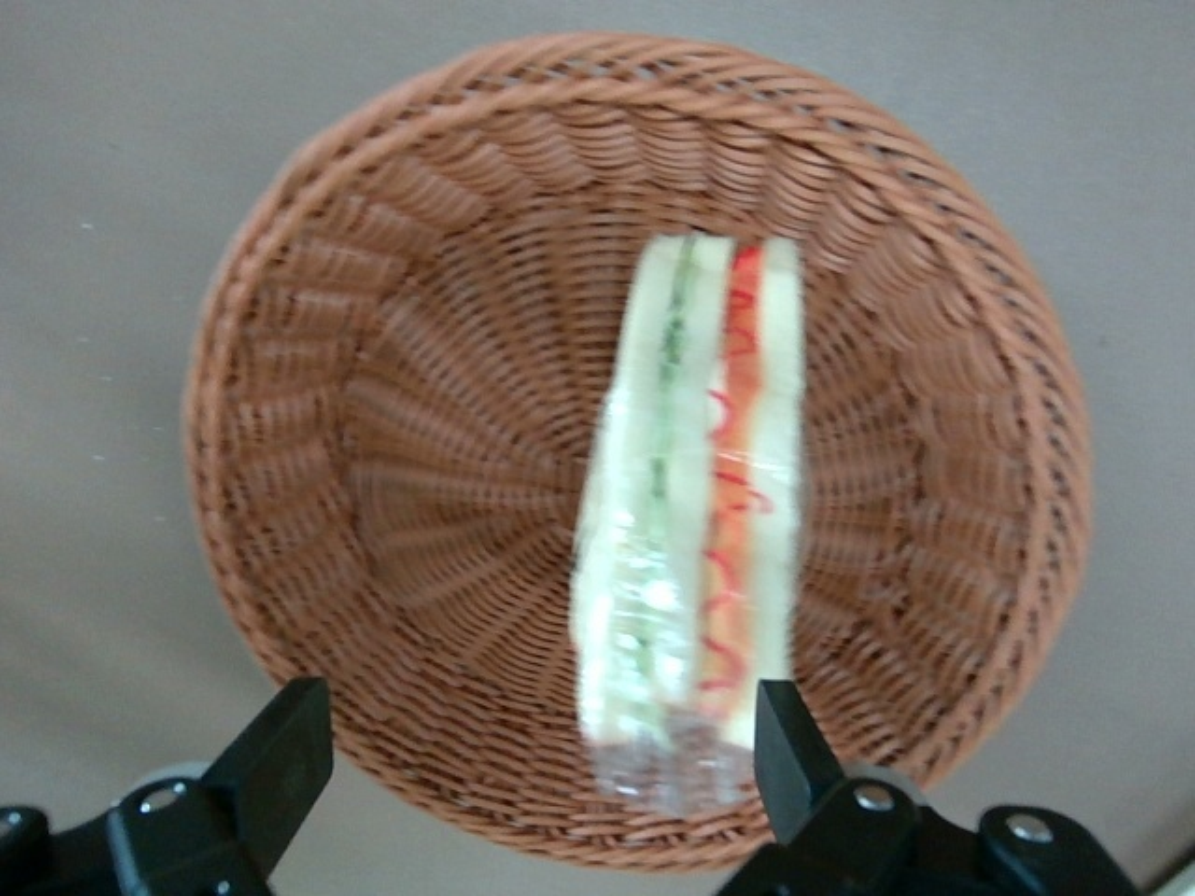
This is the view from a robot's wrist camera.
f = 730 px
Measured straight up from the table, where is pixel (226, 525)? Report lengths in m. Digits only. 0.054
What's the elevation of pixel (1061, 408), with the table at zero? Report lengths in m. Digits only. 0.056
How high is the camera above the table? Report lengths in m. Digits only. 0.268
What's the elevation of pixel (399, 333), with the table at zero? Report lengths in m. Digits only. 0.015
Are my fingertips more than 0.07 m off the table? Yes.
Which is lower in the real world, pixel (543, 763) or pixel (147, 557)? pixel (147, 557)
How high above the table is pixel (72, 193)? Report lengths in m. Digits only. 0.000
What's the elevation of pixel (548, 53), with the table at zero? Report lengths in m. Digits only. 0.057
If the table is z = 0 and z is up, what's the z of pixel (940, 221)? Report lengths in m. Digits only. 0.058
